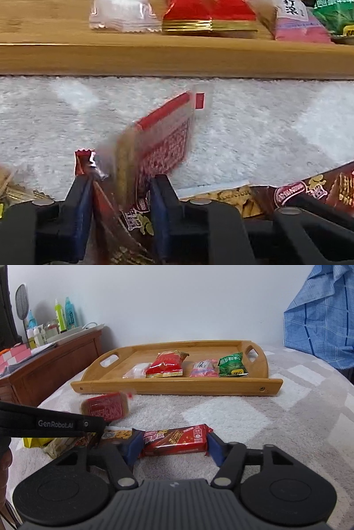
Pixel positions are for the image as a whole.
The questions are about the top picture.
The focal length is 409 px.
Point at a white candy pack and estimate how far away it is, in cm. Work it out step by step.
Pixel: (123, 4)
Opposite edges: (92, 4), (151, 6)
Size in pixels = sqrt((151 - 92)^2 + (6 - 4)^2) = 59 px
True size: about 3.8 cm
Distance from the camera = focal length * true size / size in pixels = 409 * 3.8 / 59 = 26.3 cm
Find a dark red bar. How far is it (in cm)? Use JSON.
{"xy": [126, 249], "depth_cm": 13.6}
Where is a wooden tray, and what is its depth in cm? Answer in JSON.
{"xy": [153, 61], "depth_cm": 23.4}
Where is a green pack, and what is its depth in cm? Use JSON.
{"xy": [339, 12], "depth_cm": 27.3}
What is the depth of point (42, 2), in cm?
28.7
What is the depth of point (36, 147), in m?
0.20
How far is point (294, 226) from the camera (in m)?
0.09
